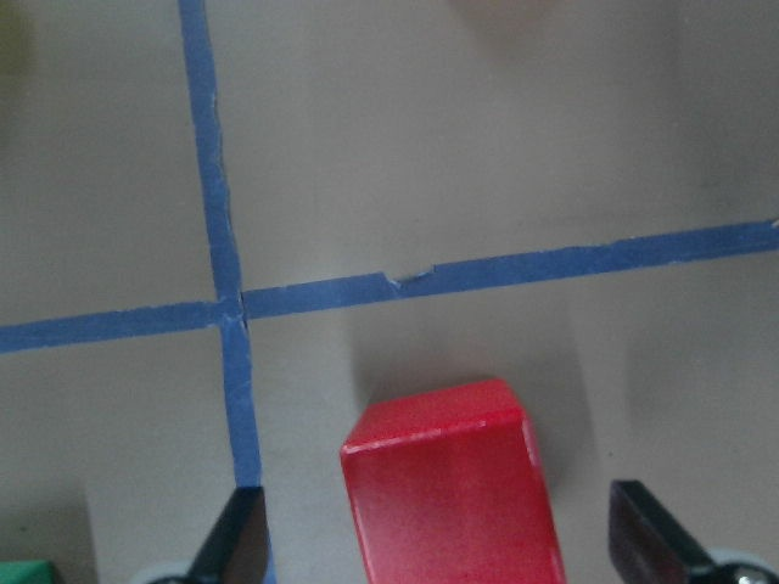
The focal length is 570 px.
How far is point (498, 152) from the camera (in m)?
0.185
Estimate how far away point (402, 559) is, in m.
0.142
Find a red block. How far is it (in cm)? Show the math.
Location: (449, 487)
Edges: (353, 519), (543, 477)
Apparent span = sqrt((543 - 353)^2 + (519 - 477)^2) = 195 px
Actual span: about 4.8 cm
Depth = focal length * actual span / apparent span = 570 * 4.8 / 195 = 14.0 cm
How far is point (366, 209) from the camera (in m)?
0.189
